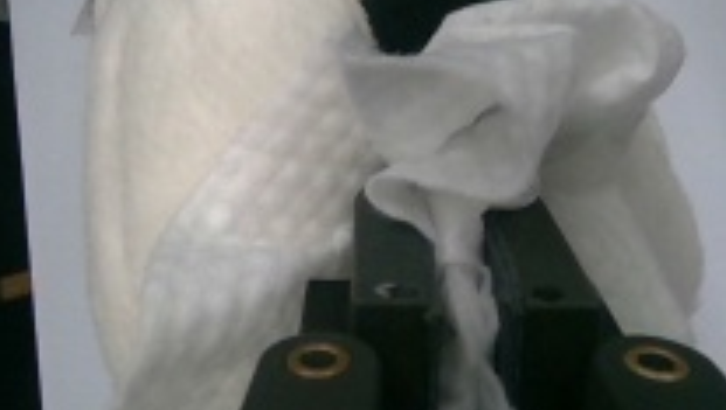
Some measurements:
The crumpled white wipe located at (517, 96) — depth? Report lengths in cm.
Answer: 9.6 centimetres
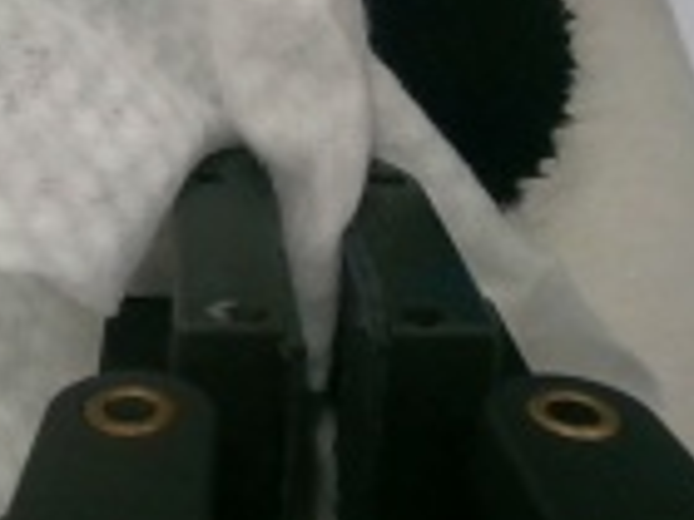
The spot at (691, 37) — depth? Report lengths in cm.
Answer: 28.1 centimetres
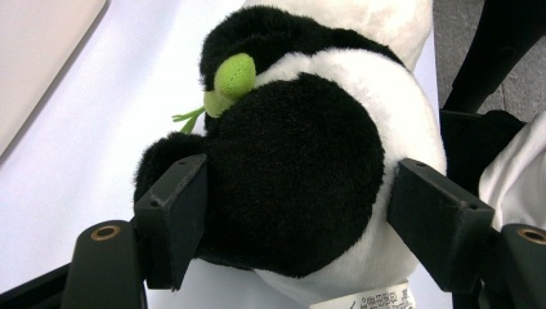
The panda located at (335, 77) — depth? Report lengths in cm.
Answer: 11.6 centimetres
